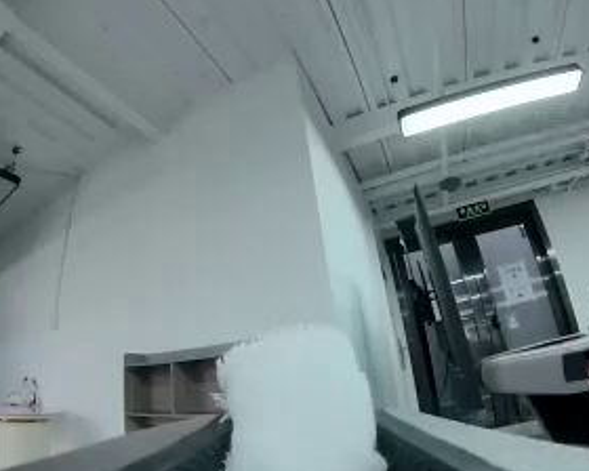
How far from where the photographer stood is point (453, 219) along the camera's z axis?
3582 mm

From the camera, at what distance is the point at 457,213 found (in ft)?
9.40

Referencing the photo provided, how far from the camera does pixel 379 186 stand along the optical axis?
9.688ft

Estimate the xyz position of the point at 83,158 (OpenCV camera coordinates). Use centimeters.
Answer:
(-173.6, -65.2, 233.1)

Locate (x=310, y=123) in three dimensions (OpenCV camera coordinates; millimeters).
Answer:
(81, -595, 1632)

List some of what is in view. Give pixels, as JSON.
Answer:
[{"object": "roll", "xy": [299, 461]}]

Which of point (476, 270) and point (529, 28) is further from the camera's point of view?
point (476, 270)

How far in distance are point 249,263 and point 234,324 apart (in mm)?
266

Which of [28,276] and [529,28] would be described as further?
[28,276]

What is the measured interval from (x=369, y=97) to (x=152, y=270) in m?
1.83

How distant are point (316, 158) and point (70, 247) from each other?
6.355 ft

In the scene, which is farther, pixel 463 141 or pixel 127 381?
pixel 463 141

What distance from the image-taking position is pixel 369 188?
9.805ft

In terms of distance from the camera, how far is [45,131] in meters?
1.98

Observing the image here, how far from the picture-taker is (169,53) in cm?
167.3

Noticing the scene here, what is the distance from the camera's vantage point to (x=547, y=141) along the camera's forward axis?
7.697ft

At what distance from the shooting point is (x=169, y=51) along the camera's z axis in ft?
5.45

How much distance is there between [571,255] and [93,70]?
468.4cm
